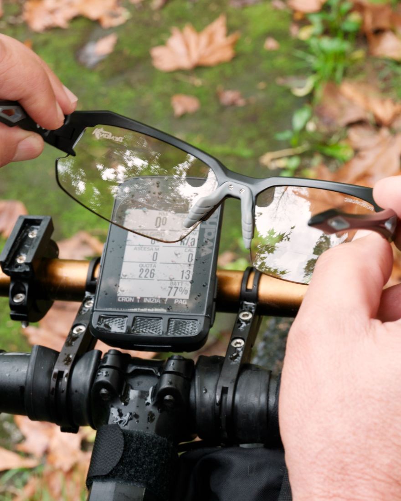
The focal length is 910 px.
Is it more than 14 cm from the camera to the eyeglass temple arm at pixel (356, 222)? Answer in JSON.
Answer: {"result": true}
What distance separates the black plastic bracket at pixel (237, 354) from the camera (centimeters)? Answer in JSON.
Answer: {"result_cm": 39.3}
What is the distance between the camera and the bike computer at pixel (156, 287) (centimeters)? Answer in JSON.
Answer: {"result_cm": 41.2}
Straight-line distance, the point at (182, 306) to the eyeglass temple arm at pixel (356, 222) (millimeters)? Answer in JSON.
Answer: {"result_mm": 101}
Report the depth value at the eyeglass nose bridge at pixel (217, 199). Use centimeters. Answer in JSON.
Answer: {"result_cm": 41.0}
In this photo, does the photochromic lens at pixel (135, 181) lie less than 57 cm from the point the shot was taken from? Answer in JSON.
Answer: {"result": true}
